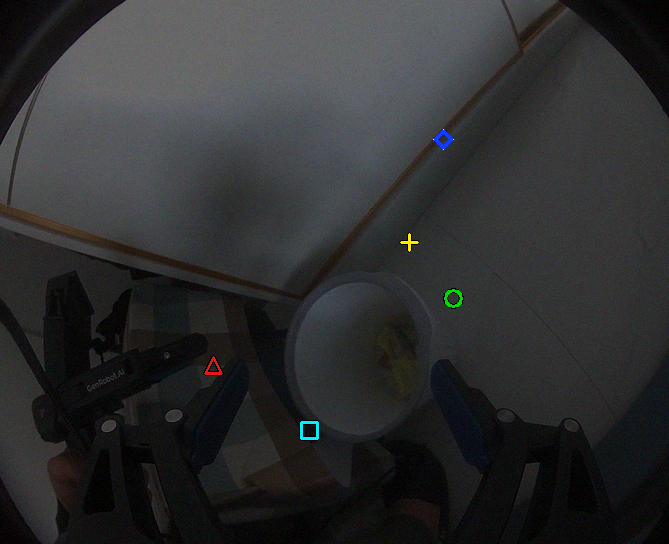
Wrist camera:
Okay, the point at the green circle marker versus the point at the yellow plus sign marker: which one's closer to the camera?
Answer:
That's the point at the green circle marker.
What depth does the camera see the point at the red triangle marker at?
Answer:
Approximately 32.3 cm.
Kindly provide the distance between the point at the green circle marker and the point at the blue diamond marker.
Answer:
roughly 28.5 cm
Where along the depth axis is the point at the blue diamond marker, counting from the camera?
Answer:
37.4 cm, roughly.
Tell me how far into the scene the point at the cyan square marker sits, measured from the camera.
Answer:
It's roughly 29.0 cm from the lens.
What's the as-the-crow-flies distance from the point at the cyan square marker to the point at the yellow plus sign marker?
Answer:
Roughly 39.1 cm.
